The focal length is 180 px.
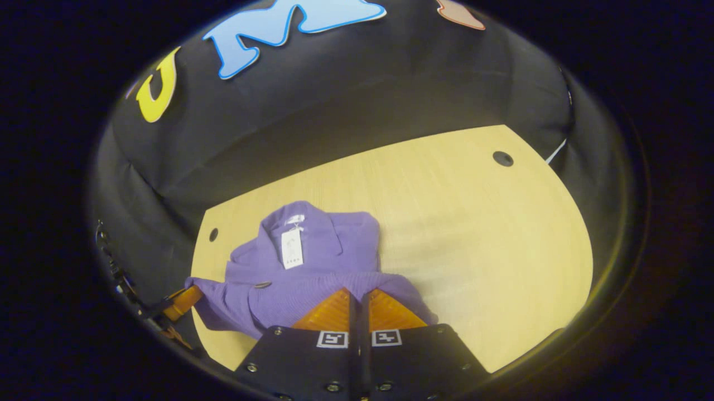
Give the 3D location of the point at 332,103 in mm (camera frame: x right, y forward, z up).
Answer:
(-40, 300, 260)

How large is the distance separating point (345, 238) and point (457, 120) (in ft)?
1.428

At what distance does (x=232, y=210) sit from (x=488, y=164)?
0.706 m

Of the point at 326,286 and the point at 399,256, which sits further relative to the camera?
the point at 399,256

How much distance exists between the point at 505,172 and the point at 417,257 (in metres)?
0.284

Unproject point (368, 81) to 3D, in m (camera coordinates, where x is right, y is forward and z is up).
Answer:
(0.031, 0.258, 0.295)

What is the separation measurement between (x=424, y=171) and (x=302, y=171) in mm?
313

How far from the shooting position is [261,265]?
32.7 cm

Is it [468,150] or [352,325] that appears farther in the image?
[468,150]

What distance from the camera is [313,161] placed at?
1.473 ft

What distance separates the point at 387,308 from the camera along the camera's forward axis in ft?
0.342

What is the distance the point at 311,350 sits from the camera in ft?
0.191

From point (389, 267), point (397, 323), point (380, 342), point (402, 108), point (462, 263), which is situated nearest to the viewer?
point (380, 342)

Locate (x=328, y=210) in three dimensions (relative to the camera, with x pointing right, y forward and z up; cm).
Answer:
(-4.8, 37.1, 1.8)

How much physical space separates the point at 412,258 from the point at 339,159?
13.14 inches

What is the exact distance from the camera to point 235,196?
539 millimetres

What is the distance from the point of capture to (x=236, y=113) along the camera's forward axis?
0.275 m

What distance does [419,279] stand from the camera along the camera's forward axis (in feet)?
0.766

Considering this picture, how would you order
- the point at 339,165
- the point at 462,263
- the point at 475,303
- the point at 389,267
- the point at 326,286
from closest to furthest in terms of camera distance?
the point at 326,286, the point at 475,303, the point at 462,263, the point at 389,267, the point at 339,165

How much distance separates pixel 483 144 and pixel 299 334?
0.516 meters

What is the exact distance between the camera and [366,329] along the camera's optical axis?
0.268 feet

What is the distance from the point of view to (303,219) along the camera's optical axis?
0.348m

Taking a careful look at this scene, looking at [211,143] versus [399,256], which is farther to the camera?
[211,143]
